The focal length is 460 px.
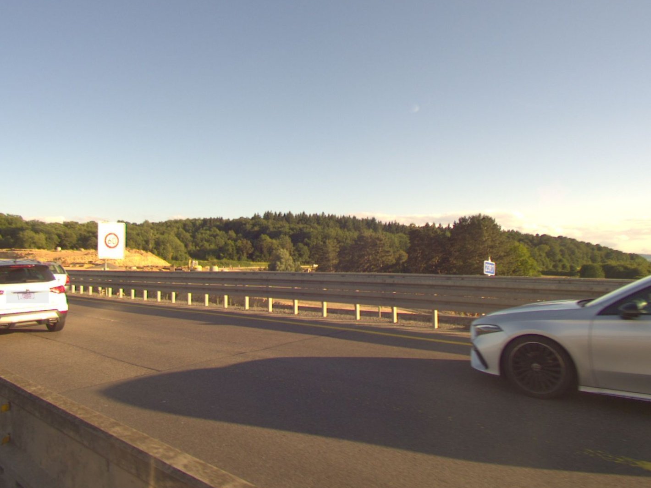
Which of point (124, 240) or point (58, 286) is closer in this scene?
point (58, 286)

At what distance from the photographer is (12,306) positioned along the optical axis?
7.00m

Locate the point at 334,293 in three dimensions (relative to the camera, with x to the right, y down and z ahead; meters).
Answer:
(0.23, 1.19, 11.28)

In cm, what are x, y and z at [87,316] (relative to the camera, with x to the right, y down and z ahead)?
(-415, 123, 770)

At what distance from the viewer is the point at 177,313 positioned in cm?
1347

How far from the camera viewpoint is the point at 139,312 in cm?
1380

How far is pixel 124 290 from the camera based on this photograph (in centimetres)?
2021

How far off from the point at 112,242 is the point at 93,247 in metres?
0.87

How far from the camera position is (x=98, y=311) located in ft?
26.4

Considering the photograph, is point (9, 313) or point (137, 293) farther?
point (137, 293)

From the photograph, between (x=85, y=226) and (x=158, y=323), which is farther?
(x=85, y=226)

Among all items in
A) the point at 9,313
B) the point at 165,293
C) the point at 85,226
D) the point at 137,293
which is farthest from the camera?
the point at 85,226

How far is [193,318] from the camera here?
39.1 ft

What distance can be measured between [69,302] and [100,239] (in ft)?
44.4

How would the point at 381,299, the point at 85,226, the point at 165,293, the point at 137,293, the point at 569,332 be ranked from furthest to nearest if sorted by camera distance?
the point at 85,226
the point at 137,293
the point at 165,293
the point at 381,299
the point at 569,332

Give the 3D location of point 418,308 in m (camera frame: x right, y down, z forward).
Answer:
(2.01, 1.35, 10.04)

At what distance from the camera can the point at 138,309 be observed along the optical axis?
49.7ft

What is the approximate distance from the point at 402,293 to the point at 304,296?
2.83 metres

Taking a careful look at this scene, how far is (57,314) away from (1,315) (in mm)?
778

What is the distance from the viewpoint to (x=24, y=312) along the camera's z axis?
6.91 m

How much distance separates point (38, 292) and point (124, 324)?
4.01m

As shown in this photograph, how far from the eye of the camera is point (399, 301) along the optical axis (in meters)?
10.3

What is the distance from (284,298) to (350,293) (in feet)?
7.08
